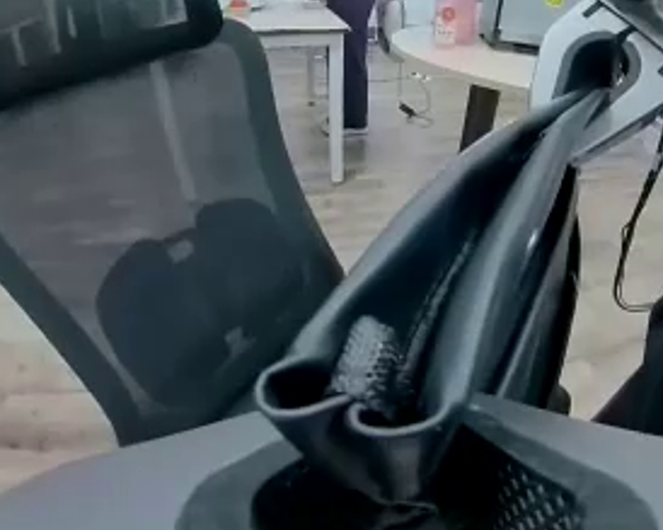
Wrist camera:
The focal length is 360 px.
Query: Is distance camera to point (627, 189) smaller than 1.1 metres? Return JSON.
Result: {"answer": false}
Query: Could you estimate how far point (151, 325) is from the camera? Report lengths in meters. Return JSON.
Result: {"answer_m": 0.51}
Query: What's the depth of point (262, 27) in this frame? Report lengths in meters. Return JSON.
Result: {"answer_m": 1.23}
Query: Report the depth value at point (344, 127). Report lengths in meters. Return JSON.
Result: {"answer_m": 2.12}
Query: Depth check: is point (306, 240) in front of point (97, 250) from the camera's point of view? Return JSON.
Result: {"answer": false}
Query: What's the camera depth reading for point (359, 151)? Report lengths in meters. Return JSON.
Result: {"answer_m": 2.00}
